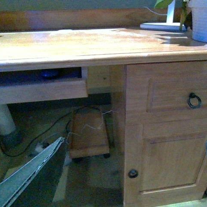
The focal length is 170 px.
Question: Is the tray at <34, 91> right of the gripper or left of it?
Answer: My answer: left.

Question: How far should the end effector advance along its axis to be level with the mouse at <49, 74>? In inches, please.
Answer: 13.0 inches.

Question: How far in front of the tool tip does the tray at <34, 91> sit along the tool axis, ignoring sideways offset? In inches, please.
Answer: I'd say 11.9 inches.

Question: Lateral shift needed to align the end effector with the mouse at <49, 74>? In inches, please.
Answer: About 7.3 inches left, I think.

